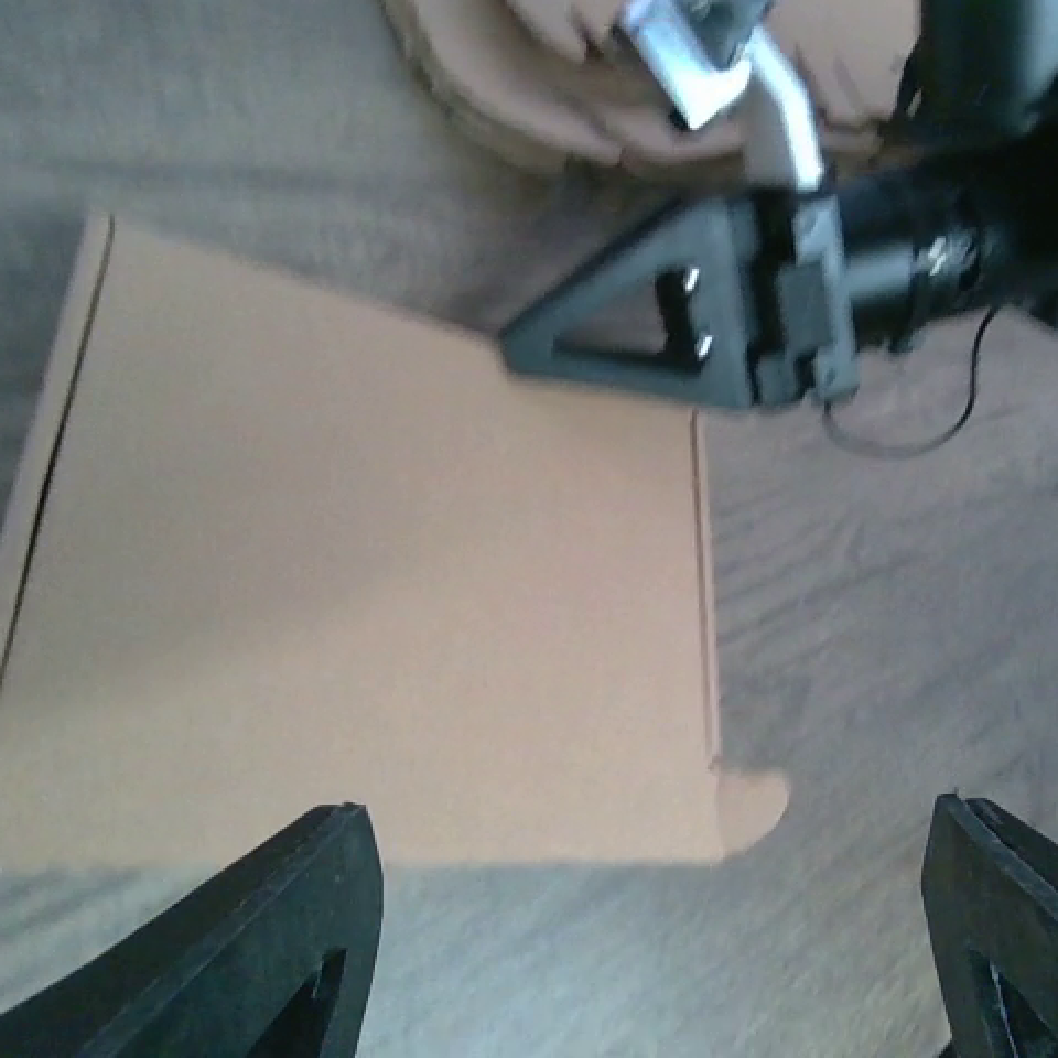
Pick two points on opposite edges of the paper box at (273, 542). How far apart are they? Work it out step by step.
True span ≈ 20.5 cm
Edges: (0, 545), (707, 538)
Apparent span = sqrt((707 - 0)^2 + (545 - 538)^2) = 707 px
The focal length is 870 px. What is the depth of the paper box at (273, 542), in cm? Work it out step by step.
Distance = focal length * true span / apparent span = 870 * 20.5 / 707 = 25.2 cm
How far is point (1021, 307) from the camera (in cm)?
30.6
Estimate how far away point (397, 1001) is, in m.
0.247
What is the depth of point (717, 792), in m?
0.292
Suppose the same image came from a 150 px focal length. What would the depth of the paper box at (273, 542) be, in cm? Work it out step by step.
Distance = focal length * true span / apparent span = 150 * 20.5 / 707 = 4.3 cm
